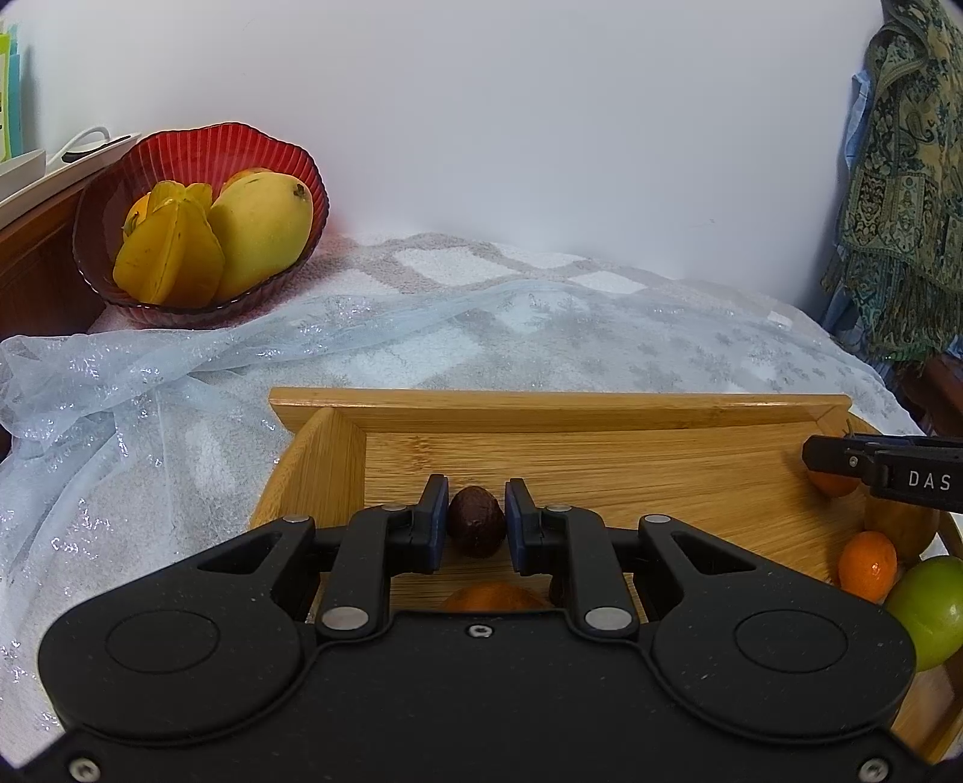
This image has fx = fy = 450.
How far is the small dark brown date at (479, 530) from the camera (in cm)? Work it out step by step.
Real size ≈ 2.4 cm
Endpoints: (458, 492), (493, 553)
Apparent size = sqrt((493 - 458)^2 + (553 - 492)^2) = 70 px
Distance from the camera = focal length * real size / apparent size = 450 * 2.4 / 70 = 15.4 cm
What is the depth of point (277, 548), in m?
0.078
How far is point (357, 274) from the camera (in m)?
0.361
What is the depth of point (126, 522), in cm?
14.3
